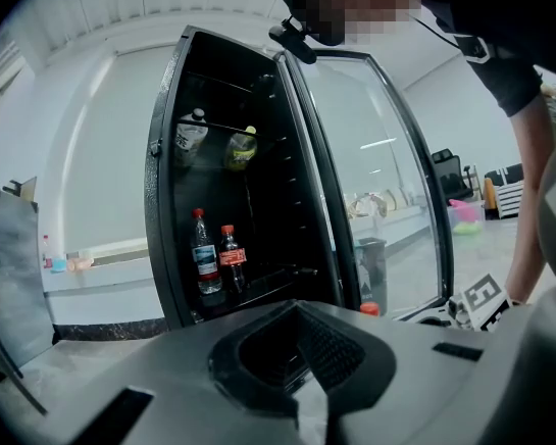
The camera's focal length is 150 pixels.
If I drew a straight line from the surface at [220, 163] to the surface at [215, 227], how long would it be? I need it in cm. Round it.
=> approx. 25 centimetres
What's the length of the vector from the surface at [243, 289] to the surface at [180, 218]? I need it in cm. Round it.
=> approx. 32 centimetres
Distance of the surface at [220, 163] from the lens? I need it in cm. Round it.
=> approx. 58 centimetres
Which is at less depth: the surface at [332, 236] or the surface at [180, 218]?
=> the surface at [332, 236]
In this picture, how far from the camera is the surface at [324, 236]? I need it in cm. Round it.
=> approx. 38 centimetres
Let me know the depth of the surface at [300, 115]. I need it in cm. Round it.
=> approx. 39 centimetres
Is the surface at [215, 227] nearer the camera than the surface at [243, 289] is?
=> no
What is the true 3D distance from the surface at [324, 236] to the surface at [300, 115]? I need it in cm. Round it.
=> approx. 35 centimetres
